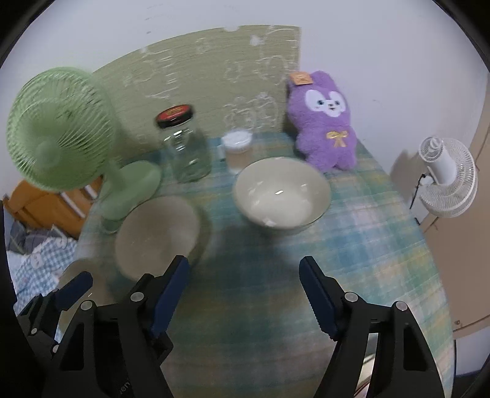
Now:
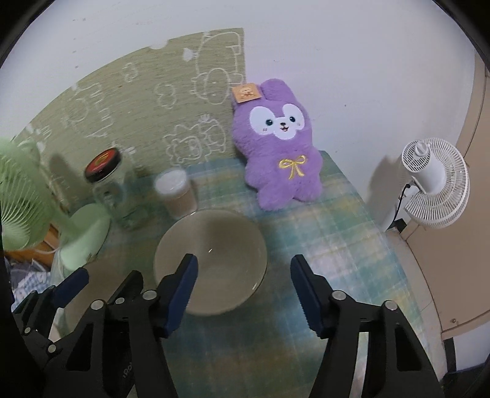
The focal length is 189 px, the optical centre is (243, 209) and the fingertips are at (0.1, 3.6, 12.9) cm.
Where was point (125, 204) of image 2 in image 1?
[189, 154]
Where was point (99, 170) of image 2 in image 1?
[172, 119]
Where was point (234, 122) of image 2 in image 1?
[291, 99]
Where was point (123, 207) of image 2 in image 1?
[187, 157]
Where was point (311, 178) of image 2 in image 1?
[351, 150]
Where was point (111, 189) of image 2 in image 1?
[182, 136]
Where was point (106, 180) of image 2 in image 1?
[179, 128]
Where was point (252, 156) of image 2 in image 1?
[305, 127]
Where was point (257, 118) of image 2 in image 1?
[311, 98]
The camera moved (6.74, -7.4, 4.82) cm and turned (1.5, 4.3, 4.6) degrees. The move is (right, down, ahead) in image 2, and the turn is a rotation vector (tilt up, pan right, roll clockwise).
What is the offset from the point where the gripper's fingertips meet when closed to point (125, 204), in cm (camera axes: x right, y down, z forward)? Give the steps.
Same point in image 1: (189, 154)
Lens distortion: too large to triangulate
Depth ≈ 25.7 cm
Right of the camera ≈ -18.7 cm
Down from the camera ≈ -0.8 cm
Offset = (right, down, depth) − fingertips = (-18.7, -0.8, 25.7) − (0.1, 3.6, 12.9) = (-18.8, -4.4, 12.8) cm
Between the fingers? no
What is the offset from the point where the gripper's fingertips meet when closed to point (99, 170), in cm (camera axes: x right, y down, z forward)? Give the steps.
Same point in image 1: (172, 119)
Lens distortion: too large to triangulate
Depth ≈ 20.8 cm
Right of the camera ≈ -20.7 cm
Down from the camera ≈ -5.6 cm
Offset = (right, down, depth) − fingertips = (-20.7, -5.6, 20.8) − (0.1, 3.6, 12.9) = (-20.8, -9.2, 7.9) cm
Between the fingers? no
